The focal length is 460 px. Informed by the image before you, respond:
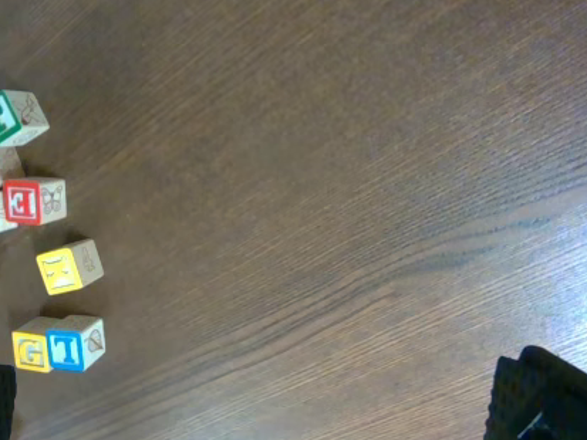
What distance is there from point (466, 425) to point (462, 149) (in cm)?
17.9

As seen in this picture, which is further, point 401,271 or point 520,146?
point 401,271

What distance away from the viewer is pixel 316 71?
11.41 inches

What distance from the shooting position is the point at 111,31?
0.301 m

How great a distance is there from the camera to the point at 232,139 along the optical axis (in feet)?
0.999

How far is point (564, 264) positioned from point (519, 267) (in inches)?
0.94

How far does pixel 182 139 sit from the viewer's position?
30.9cm

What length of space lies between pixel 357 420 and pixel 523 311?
130 mm

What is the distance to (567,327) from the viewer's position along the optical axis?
30.0 cm

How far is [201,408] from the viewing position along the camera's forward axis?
0.347 meters

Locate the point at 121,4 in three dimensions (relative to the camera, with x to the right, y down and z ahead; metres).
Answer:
(-0.117, -0.147, 0.296)

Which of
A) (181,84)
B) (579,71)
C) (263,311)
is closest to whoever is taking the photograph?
(579,71)

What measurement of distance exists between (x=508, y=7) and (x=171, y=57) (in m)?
0.203

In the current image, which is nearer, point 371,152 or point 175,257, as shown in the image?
point 371,152

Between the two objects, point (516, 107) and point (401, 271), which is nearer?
point (516, 107)

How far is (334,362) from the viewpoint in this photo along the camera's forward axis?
325mm

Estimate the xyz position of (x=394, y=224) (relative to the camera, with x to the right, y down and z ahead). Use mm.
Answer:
(62, 3, 302)

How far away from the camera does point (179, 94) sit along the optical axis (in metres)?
0.303

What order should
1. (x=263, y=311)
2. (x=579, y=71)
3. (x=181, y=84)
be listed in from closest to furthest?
(x=579, y=71), (x=181, y=84), (x=263, y=311)

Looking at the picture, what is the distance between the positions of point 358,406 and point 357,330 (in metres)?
0.056

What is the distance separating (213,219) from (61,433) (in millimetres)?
238

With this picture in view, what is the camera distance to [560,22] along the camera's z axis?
269mm

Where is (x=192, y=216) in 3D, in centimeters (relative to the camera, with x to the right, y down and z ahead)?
(-7.2, -0.3, 31.9)
